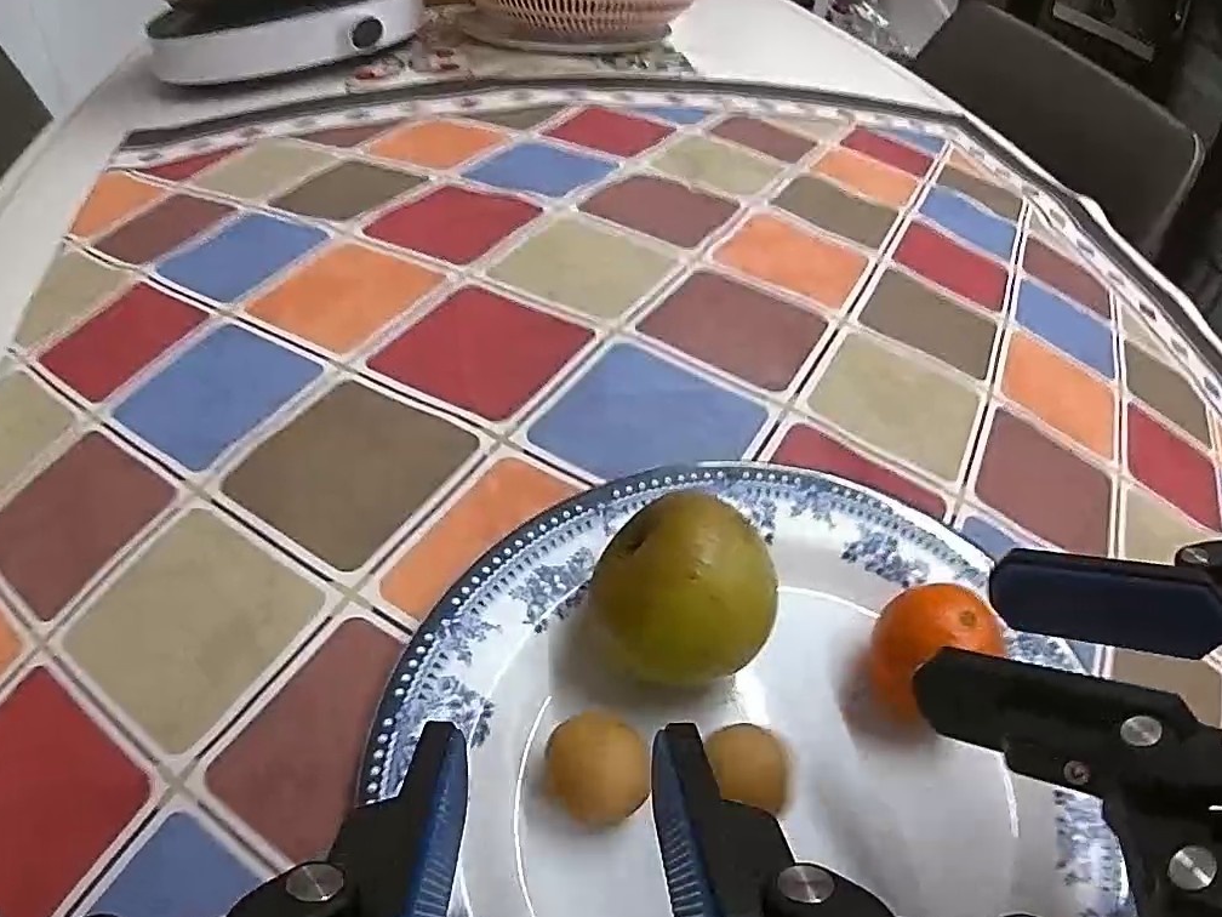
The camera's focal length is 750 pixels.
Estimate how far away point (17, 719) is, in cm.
18.5
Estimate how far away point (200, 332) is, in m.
0.291
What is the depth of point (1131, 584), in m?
0.116
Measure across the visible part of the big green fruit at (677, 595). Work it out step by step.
Actual span ≈ 4.7 cm
Edges: (613, 537), (750, 661)
Apparent span = √((750 − 613)² + (661 − 537)²) = 185 px
